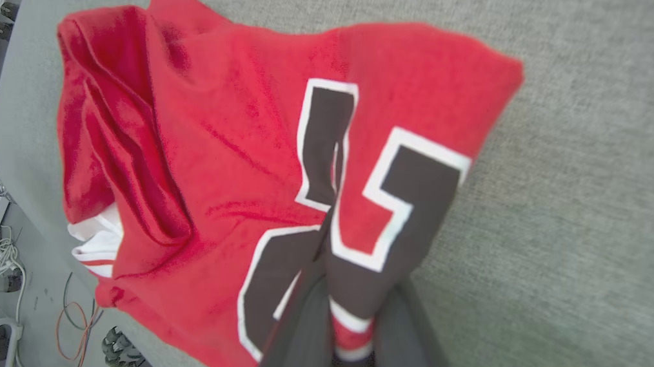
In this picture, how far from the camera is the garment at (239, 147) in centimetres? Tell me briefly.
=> The garment at (239, 147) sits about 13.0 centimeters away.
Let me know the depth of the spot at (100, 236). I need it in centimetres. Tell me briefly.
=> About 17.3 centimeters.
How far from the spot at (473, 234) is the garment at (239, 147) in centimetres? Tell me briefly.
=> They're about 9.3 centimeters apart.
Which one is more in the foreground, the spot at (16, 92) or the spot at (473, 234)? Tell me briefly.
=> The nearer one is the spot at (473, 234).
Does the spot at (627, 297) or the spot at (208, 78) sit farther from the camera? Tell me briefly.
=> I'd go with the spot at (208, 78).
